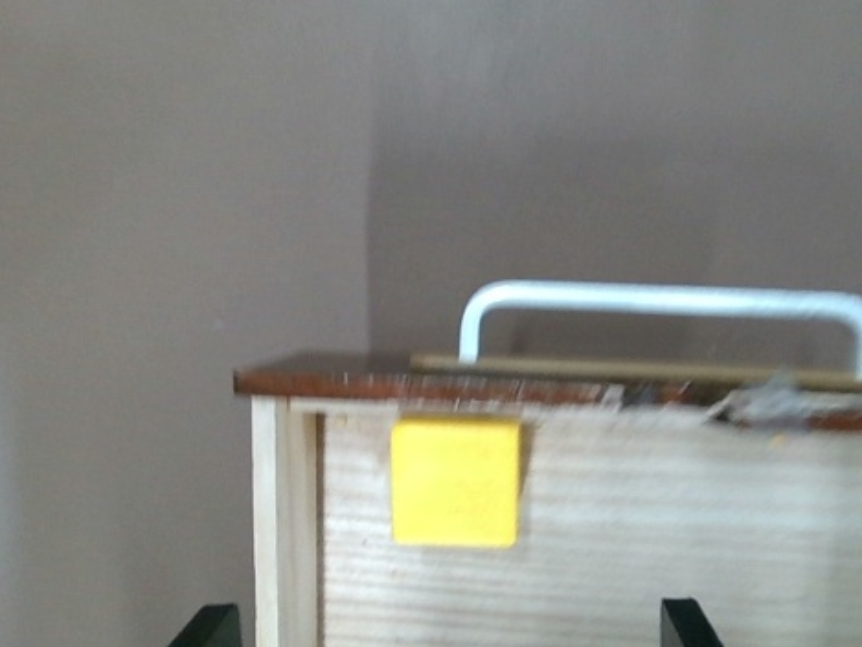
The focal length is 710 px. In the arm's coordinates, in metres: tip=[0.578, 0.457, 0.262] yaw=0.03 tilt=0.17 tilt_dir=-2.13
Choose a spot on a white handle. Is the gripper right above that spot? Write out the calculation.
White handle: pixel (855, 311)
Spot straight below the gripper: (495, 436)
Offset right in the image ≈ 0.139 m
Offset up in the image ≈ 0.045 m
Image right, in the arm's axes = (cos(yaw), sin(yaw)) = (cos(0.03), sin(0.03)) = (1.000, 0.030)
Image up, in the arm's axes = (-sin(yaw), cos(yaw)) = (-0.030, 1.000)
Move = offset right × image right + offset up × image up = 0.139 × (1.000, 0.030) + 0.045 × (-0.030, 1.000) = (0.138, 0.049) m
Target = tip + move = (0.578, 0.457) + (0.138, 0.049) = (0.716, 0.506) m
Length of the move = √(0.138² + 0.049²) = 0.146 m
Lined up (within 0.02 m)? 0.146 ≥ 0.02, so no
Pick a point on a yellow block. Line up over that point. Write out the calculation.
Yellow block: pixel (454, 464)
Spot straight below the gripper: (495, 436)
Offset right in the image ≈ -0.015 m
Offset up in the image ≈ -0.012 m
Image right, in the arm's axes = (cos(yaw), sin(yaw)) = (cos(0.03), sin(0.03)) = (1.000, 0.030)
Image up, in the arm's axes = (-sin(yaw), cos(yaw)) = (-0.030, 1.000)
Move = offset right × image right + offset up × image up = -0.015 × (1.000, 0.030) + (-0.012) × (-0.030, 1.000) = (-0.015, -0.012) m
Target = tip + move = (0.578, 0.457) + (-0.015, -0.012) = (0.563, 0.445) m
Length of the move = √((-0.015)² + (-0.012)²) = 0.019 m
Lined up before moving (within 0.02 m)? 0.019 < 0.02, so yes
